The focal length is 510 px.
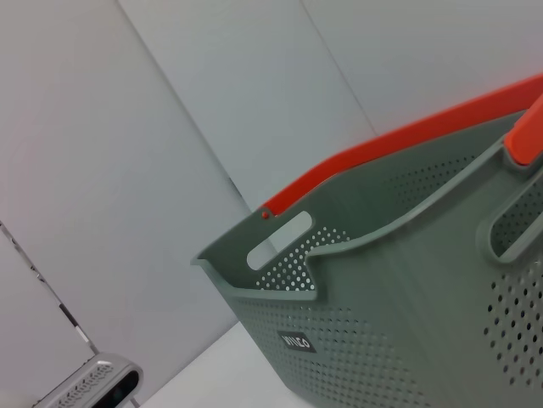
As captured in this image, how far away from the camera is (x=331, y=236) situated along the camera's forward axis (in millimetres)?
693

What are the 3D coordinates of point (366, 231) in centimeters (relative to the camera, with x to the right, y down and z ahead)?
(12.2, 3.6, 70.1)

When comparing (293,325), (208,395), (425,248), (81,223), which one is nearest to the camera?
(425,248)

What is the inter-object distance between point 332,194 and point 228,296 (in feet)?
0.75

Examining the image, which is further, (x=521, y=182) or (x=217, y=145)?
(x=217, y=145)

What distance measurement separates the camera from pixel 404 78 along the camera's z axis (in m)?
0.56

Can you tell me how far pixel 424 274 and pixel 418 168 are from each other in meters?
0.30

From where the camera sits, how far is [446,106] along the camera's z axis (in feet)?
1.75

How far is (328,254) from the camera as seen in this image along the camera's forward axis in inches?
12.88

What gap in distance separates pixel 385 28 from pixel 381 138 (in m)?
0.13

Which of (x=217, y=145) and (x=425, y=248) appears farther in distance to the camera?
(x=217, y=145)

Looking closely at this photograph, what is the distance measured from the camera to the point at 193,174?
37.60 inches

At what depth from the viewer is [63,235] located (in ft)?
2.80

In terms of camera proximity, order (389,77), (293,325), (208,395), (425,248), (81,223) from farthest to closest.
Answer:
(81,223), (208,395), (389,77), (293,325), (425,248)

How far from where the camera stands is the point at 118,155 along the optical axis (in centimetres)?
90.0

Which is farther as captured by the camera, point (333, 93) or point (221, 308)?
point (221, 308)

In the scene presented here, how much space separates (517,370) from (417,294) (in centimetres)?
9.1

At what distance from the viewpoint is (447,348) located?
32.0 centimetres

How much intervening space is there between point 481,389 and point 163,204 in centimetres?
69.6

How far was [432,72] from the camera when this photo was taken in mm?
529

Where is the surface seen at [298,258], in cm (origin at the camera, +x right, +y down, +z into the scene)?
(2.8, 6.9, 67.0)

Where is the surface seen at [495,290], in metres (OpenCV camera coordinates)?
(0.138, 0.053, 0.326)

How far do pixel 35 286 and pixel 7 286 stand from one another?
40 millimetres
